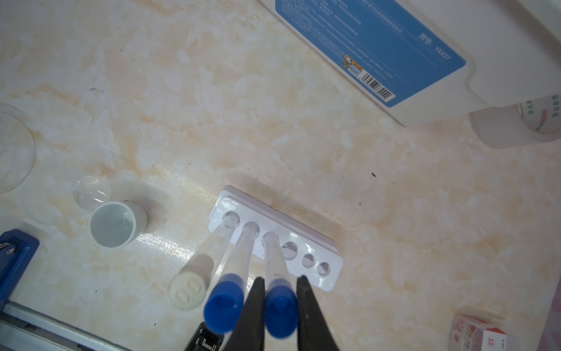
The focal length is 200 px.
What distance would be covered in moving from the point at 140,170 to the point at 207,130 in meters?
0.089

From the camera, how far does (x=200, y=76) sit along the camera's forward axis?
24.5 cm

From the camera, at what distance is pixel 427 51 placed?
160mm

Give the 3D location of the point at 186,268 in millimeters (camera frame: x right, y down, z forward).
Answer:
(-39, 37, 84)

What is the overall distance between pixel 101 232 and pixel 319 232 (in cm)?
23.9

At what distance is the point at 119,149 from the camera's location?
0.763 ft

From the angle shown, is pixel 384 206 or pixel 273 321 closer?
pixel 273 321

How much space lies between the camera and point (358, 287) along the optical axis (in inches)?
10.03

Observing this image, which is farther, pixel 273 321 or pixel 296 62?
pixel 296 62

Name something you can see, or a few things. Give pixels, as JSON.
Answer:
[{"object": "blue-capped tube", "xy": [274, 264]}]

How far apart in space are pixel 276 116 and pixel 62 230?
27.8cm

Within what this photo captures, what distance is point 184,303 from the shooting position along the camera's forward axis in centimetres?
8.0

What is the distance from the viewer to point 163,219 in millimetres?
235

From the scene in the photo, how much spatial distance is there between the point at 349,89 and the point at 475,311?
1.096 ft

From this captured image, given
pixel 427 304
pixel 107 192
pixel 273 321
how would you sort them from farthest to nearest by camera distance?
pixel 427 304 > pixel 107 192 > pixel 273 321

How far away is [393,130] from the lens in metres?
0.267

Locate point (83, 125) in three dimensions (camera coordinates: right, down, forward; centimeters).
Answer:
(-22.9, -5.5, 22.9)

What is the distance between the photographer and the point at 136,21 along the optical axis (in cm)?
24.0
